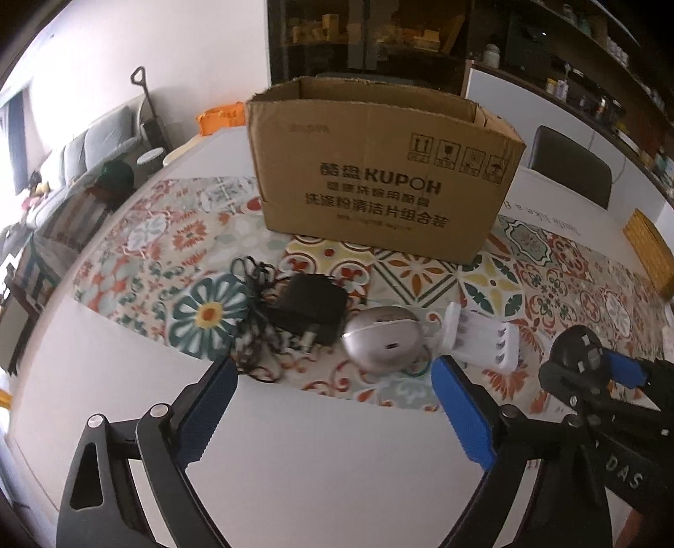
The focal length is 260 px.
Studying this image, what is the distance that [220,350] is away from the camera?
0.197 m

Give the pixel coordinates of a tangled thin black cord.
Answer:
(264, 314)

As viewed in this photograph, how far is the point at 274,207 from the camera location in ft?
0.833

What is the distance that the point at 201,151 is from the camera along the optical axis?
1.559 feet

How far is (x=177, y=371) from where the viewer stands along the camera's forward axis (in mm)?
183

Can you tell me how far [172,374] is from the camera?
0.592 feet

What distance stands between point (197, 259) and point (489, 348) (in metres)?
0.306

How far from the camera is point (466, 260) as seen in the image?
0.249 metres

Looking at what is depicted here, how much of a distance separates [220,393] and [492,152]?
231 mm

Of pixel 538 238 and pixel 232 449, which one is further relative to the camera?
pixel 538 238

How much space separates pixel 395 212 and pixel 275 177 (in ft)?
0.384

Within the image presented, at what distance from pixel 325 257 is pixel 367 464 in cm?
19.4

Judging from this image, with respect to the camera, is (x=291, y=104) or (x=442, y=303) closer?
(x=291, y=104)

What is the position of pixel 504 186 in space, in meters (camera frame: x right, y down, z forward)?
(0.143, -0.084, 0.171)

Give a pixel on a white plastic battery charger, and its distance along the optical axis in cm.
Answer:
[485,337], 19.2 cm

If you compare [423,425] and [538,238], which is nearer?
[423,425]

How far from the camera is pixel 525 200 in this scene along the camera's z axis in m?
0.368

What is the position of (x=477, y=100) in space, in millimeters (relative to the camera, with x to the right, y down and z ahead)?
(551, -715, 685)

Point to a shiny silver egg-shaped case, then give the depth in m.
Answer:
(383, 339), 0.175 m

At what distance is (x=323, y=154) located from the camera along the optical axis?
19.6 centimetres
